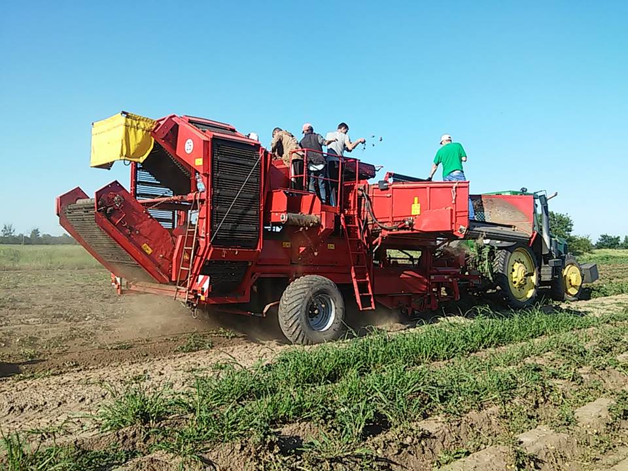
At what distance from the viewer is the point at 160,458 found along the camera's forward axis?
10.7 ft

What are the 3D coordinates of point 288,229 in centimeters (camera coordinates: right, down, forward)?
(-36, -9, 763)

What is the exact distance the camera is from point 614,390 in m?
5.26

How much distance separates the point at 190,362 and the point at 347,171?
13.3ft

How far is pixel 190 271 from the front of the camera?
6707 millimetres

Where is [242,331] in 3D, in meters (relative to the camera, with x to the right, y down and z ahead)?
(-1.05, 1.41, 8.02)

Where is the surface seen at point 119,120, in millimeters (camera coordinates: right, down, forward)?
(-2400, -1424, 6750)

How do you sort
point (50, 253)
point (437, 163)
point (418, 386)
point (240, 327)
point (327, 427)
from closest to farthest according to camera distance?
point (327, 427) → point (418, 386) → point (240, 327) → point (437, 163) → point (50, 253)

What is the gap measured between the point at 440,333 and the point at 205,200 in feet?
10.8

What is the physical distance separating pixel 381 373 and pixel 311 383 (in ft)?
2.25

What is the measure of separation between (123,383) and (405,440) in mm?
2693

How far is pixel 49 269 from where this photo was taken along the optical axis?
19.8m

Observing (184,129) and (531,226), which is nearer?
(184,129)

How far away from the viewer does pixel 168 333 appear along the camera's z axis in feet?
25.4

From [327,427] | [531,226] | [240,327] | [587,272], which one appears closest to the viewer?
[327,427]

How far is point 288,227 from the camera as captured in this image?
7625 millimetres

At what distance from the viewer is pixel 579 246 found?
42.5 meters

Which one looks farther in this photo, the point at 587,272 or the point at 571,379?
the point at 587,272

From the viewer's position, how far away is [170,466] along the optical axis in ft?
10.3

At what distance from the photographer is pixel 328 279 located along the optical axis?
25.1 ft

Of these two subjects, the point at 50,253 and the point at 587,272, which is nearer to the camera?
the point at 587,272

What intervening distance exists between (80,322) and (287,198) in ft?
12.5

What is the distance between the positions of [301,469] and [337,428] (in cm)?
62
